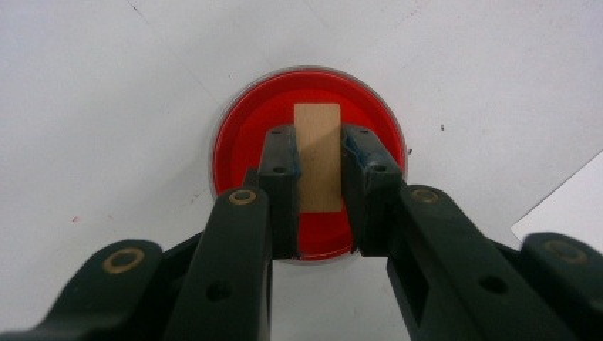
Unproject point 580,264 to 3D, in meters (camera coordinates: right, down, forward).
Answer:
(0.053, 0.018, 0.058)

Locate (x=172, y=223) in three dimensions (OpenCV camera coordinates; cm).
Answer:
(-5.7, 2.3, 13.6)

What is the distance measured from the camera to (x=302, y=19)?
13.7cm

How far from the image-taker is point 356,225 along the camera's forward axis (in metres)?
0.091

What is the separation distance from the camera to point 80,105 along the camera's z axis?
5.36 inches

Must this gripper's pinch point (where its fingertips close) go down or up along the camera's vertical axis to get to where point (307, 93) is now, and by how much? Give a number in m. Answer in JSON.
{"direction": "up", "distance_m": 0.027}

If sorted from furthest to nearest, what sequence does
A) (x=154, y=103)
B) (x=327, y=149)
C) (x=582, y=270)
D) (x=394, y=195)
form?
(x=154, y=103) > (x=327, y=149) > (x=394, y=195) > (x=582, y=270)

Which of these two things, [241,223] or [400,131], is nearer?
[241,223]

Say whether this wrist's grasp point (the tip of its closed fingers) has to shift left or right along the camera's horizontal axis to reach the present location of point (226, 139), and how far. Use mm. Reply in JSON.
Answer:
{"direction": "left", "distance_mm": 34}

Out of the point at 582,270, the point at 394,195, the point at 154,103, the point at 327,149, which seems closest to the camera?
the point at 582,270

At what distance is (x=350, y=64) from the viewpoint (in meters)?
0.137

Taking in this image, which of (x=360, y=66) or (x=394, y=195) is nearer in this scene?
(x=394, y=195)

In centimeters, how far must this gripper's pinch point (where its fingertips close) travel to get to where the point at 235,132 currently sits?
3.6

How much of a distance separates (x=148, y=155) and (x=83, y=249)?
1.99 inches

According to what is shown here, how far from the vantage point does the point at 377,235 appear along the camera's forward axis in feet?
0.281

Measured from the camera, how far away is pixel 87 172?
13.6 centimetres

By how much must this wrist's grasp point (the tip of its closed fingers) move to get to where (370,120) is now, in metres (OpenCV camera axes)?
(0.023, -0.016, 0.016)

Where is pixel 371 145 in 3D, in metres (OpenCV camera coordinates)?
(0.021, -0.008, 0.093)

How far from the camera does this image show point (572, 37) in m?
0.137

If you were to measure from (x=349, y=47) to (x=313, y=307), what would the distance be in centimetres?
11.6

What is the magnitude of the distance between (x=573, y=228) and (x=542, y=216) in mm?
15

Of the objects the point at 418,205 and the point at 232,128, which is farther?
the point at 232,128

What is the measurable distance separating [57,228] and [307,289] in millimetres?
114

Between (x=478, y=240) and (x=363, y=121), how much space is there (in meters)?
0.072

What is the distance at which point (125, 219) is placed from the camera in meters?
0.136

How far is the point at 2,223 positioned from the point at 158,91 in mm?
90

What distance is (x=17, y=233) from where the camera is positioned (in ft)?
0.444
